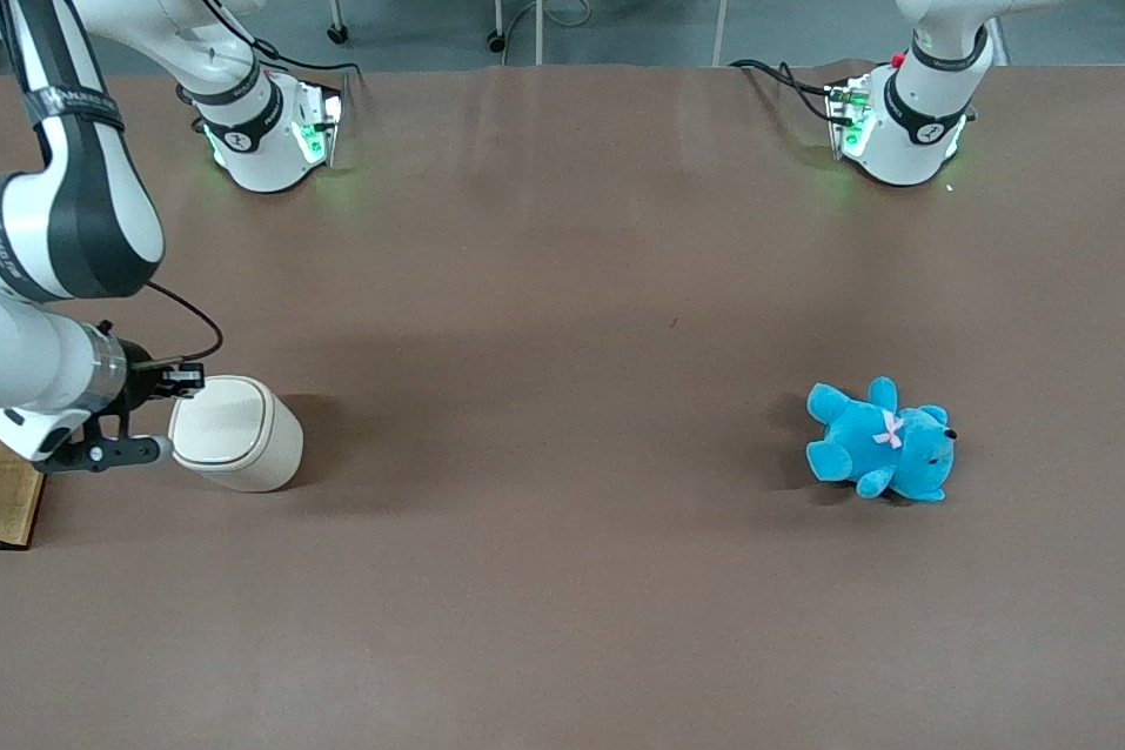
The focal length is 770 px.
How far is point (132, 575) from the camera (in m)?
1.078
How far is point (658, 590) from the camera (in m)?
1.058
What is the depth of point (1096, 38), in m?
2.451
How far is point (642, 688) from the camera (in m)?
1.010
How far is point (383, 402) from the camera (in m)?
1.160
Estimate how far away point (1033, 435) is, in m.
1.120
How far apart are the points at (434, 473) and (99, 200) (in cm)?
61.6
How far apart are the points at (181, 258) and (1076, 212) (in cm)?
145.1
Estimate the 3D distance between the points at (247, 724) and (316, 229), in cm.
75.9
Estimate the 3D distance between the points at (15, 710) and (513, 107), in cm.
115.7
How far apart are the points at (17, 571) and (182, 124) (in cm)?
77.8
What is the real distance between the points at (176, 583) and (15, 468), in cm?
29.9
